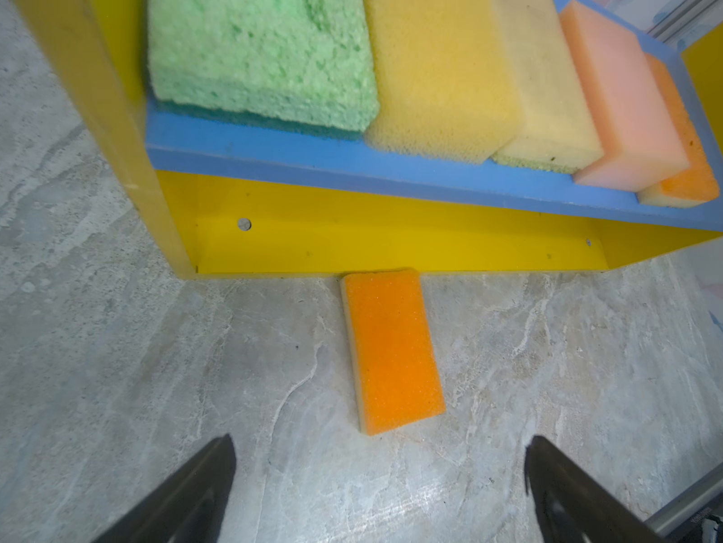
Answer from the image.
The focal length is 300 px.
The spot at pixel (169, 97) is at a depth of 96 mm.
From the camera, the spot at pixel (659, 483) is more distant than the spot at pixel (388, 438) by 96 mm.
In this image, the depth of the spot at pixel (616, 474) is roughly 316 mm.
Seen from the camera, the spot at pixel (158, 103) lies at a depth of 100 mm.
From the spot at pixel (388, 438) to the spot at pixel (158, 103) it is 240 mm.
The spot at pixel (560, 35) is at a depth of 178 mm.
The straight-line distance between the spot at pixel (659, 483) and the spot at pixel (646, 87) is 419 mm.
